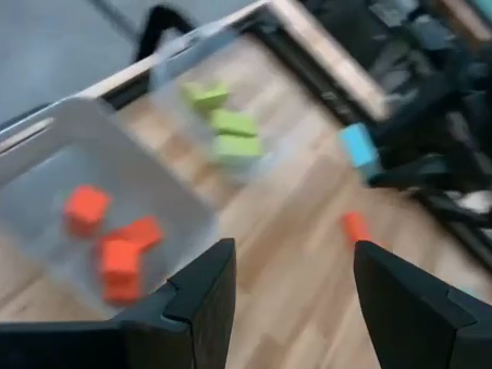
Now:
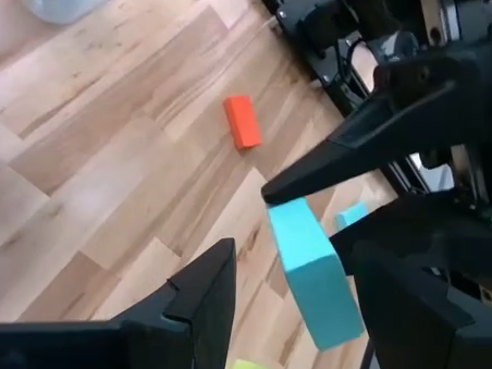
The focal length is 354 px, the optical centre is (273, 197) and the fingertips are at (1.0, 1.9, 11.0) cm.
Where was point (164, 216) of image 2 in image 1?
[314, 305]
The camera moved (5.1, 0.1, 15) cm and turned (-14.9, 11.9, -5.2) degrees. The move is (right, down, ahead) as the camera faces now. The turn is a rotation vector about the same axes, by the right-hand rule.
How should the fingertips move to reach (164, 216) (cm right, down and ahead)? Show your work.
Match in image 1: (314, 305)
Lens distortion: small
Without the rotation = (314, 305) rotated by (14.9, -11.9, 5.2) degrees = (234, 209)
Shift in x = 234 - 164 = 70 px
Pixels from centre = 234 - 273 = -39 px
Depth = (focal length × move right - pixels from centre × move ahead) / shift = (354 × 5.1 - (-39) × 15) / 70 = (1805.4 - (-585)) / 70 = 2390.4 / 70 = 34.1 cm
Right of the camera = (x - centre x) × depth / focal length = (164 - 273) × 34.1 / 354 = -10.5 cm
Down from the camera = (y - centre y) × depth / focal length = (216 - 197) × 34.1 / 354 = 1.8 cm
Offset = (right, down, depth) - fingertips = (-10.5, 1.8, 34.1) - (1.0, 1.9, 11.0) = (-11.5, -0.1, 23.1) cm
Between the fingers? no
